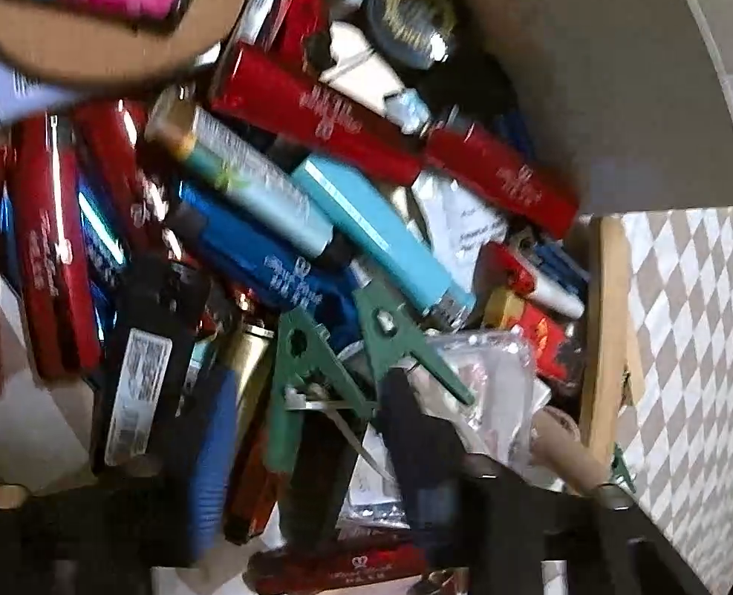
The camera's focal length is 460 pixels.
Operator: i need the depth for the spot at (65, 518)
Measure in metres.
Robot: 0.061 m.
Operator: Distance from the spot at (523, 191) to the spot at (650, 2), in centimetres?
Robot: 8.5 cm.
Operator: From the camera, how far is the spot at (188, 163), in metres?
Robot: 0.108 m.
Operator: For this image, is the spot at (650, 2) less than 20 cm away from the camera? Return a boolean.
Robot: True
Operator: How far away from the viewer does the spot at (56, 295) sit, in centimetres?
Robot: 10.1 cm.
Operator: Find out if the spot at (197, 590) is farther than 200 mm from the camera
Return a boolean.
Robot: False
